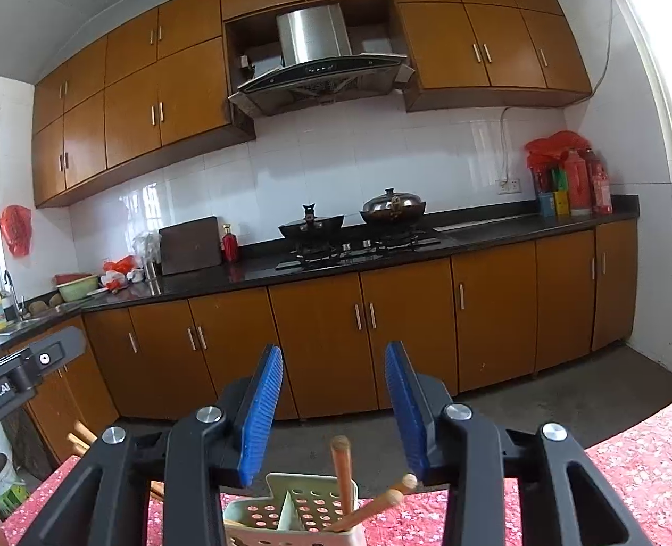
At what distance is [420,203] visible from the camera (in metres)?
1.460

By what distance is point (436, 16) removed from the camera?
125.0cm

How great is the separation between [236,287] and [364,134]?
1.104 metres

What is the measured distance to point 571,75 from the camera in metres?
1.250

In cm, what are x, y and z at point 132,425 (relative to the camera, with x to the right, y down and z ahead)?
(-119.1, 90.3, 150.8)

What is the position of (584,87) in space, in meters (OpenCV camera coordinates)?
(1.438, -1.063, 1.256)

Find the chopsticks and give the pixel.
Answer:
(342,477)

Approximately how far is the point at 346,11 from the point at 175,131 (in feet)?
3.773

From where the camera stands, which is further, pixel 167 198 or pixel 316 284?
pixel 167 198

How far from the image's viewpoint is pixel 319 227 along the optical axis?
1.441 metres

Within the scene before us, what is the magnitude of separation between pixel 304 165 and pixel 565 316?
1.613m

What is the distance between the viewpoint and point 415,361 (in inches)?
54.47

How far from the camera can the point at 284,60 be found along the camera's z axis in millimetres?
1407

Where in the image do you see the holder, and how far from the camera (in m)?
(297, 540), 0.193 m

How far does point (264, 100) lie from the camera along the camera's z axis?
148.3 centimetres

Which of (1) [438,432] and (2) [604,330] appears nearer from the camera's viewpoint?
(1) [438,432]

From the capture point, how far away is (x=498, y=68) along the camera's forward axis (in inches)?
50.77

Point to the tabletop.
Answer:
(653,482)

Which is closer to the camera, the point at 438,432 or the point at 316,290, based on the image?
the point at 438,432

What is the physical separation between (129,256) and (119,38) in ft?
4.842
